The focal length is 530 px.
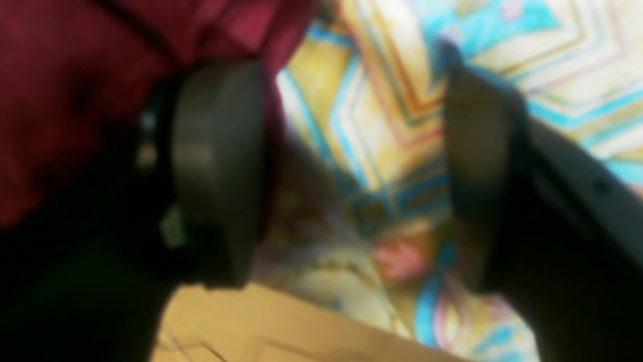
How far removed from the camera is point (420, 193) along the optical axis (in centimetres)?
12.3

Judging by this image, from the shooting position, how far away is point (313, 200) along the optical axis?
0.422 ft

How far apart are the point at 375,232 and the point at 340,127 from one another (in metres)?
0.028

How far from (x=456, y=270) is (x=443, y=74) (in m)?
0.050

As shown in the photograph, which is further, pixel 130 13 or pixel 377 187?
pixel 377 187

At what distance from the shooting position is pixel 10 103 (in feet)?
0.340

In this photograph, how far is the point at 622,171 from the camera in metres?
0.113

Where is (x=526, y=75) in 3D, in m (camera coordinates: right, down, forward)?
(0.043, -0.022, 0.107)

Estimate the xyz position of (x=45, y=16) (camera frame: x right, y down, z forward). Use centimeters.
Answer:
(-5.1, -3.1, 9.8)

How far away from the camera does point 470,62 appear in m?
0.107

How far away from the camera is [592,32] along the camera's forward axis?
0.100m

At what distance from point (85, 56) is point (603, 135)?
0.351 feet

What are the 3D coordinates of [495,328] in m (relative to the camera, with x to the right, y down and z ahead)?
(0.044, 0.037, 0.137)

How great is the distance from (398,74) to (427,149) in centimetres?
1.8

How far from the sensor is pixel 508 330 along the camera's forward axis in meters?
0.136

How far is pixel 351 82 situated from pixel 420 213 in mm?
36

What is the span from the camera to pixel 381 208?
0.415 feet

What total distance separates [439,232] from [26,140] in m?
0.091

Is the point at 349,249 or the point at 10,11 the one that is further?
the point at 349,249

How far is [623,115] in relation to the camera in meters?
0.107
